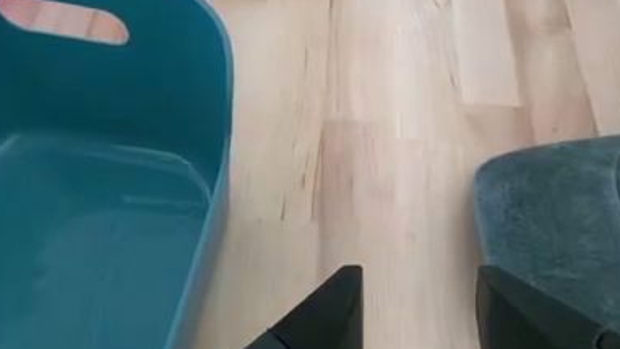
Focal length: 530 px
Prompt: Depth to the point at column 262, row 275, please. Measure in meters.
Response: 0.29 metres

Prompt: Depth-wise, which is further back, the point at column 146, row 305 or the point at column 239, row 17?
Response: the point at column 239, row 17

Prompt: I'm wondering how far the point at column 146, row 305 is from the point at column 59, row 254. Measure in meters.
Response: 0.06 metres

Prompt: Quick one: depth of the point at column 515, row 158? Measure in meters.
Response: 0.31 metres

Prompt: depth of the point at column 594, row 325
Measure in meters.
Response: 0.07 metres

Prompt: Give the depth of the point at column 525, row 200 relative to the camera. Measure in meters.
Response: 0.27 metres

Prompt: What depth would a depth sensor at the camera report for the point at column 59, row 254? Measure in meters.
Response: 0.30 metres

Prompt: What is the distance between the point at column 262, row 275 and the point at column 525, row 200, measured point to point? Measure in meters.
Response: 0.15 metres

